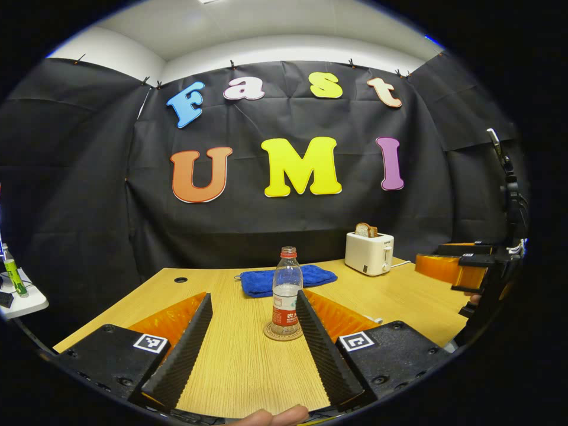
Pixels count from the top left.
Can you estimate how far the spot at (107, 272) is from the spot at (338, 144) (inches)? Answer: 48.0
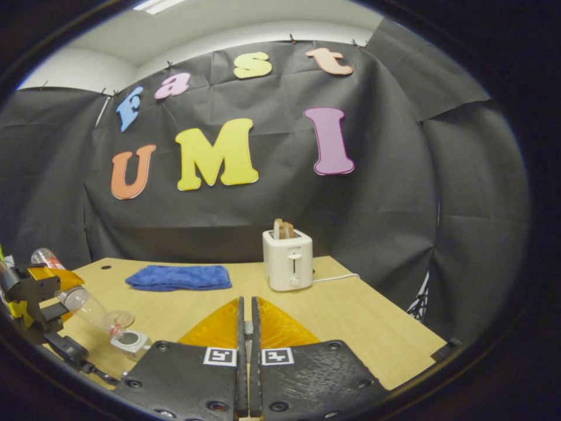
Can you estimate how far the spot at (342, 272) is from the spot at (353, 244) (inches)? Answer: 6.3
